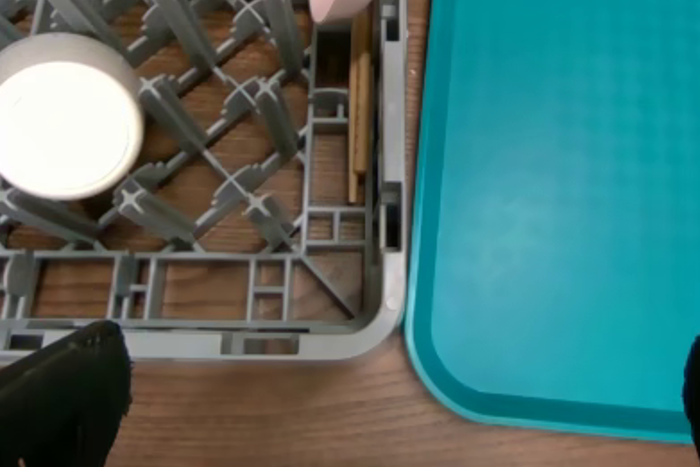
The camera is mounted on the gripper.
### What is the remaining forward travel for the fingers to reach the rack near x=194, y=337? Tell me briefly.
About 0.093 m, forward only.

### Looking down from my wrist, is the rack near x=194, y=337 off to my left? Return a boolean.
true

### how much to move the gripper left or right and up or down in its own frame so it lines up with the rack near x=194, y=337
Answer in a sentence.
Shift 0.080 m to the left and 0.087 m down.

